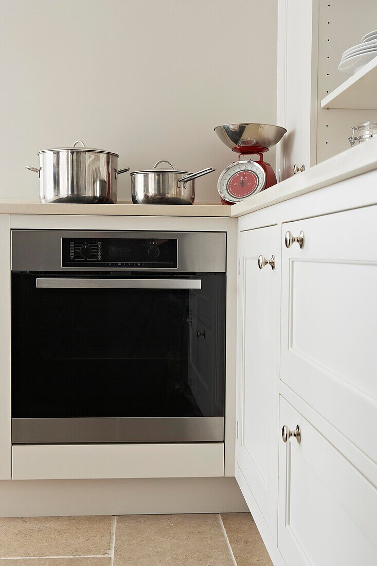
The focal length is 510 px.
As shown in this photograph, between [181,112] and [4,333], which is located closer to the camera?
[4,333]

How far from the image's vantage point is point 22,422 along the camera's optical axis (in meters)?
1.73

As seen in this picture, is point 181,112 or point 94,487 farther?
point 181,112

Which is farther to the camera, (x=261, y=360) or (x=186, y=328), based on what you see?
(x=186, y=328)

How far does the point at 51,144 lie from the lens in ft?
7.03

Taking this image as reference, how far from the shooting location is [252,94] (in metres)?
2.20

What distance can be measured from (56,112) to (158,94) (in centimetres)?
43

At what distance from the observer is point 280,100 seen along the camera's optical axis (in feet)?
7.09

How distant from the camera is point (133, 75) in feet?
7.06

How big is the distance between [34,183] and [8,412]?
95 cm

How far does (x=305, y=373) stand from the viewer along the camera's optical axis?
1.01 meters

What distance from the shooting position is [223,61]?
7.15ft

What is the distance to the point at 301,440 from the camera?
1024 millimetres

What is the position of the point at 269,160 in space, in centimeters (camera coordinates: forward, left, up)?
(221, -35, 52)

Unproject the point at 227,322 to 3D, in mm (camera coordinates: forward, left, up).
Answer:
(1771, -133, -136)

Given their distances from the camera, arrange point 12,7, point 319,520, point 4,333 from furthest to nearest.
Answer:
point 12,7 → point 4,333 → point 319,520

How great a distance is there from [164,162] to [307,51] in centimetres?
72

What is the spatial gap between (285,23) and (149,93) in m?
0.62

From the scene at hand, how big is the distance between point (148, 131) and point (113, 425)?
120cm

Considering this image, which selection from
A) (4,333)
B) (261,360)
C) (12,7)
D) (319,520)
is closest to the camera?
(319,520)

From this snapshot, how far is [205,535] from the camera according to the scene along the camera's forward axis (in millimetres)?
1701

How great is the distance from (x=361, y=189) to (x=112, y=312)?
1144mm

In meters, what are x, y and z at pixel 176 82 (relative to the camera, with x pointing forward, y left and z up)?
(2.17, 0.05, 0.85)
